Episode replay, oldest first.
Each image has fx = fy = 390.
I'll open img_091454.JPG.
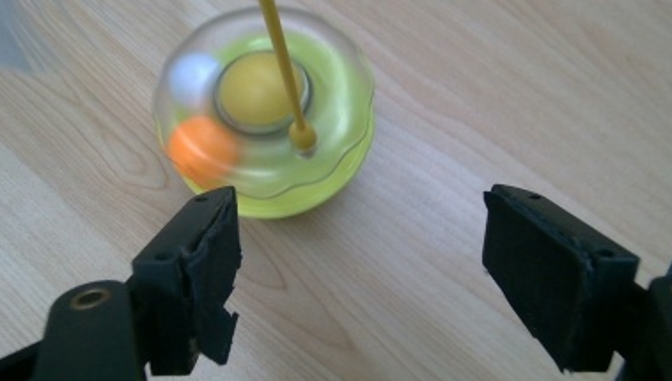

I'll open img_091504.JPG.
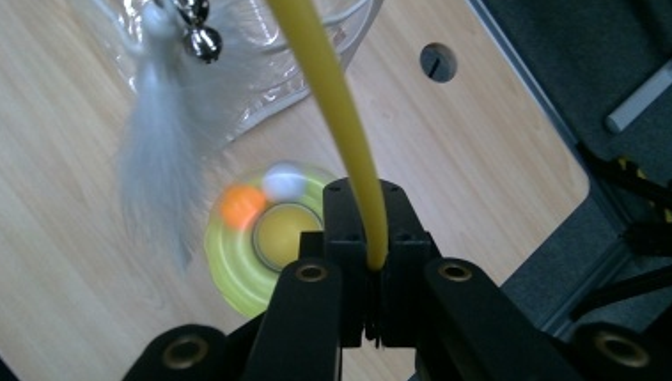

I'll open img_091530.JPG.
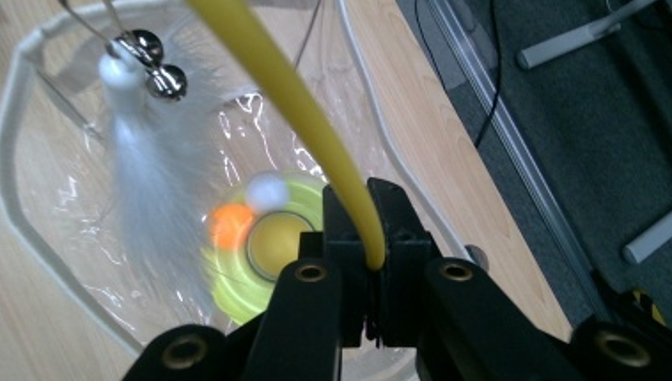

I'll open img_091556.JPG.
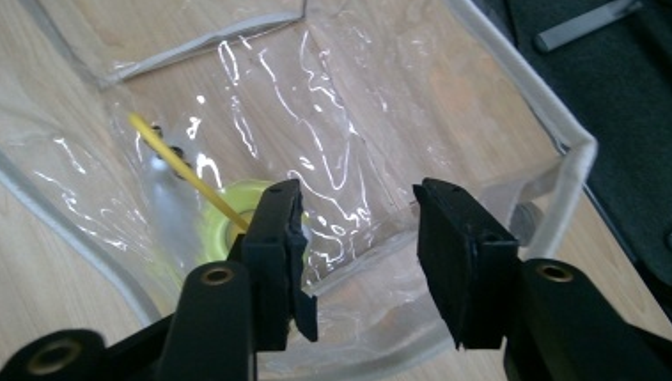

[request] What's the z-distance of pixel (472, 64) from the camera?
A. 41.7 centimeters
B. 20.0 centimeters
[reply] A
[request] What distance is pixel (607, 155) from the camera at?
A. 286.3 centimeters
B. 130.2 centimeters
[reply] B
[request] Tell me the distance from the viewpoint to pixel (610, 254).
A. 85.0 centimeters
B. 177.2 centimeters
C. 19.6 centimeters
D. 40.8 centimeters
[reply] D
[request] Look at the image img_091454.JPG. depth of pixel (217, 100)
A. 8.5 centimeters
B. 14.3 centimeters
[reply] B
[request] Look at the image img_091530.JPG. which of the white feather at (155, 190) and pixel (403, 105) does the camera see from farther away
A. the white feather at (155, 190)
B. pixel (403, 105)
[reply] B
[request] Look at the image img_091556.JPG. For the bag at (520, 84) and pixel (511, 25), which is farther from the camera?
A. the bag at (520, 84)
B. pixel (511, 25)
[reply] B
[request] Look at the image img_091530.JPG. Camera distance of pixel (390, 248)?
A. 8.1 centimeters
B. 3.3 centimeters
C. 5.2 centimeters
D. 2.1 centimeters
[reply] A
